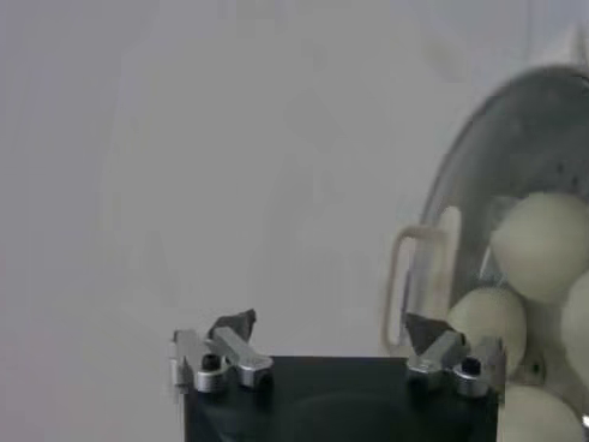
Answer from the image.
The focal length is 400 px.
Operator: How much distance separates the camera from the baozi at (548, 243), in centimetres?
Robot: The depth is 24.0 cm.
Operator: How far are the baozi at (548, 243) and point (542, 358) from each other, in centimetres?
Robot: roughly 9.4 cm
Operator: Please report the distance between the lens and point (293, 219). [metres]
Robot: The camera is 0.635 m from point (293, 219).
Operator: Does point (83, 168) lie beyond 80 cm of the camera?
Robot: nope
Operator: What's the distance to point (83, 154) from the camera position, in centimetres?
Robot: The camera is 62.4 cm from point (83, 154).
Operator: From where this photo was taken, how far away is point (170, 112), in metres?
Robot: About 0.627 m.
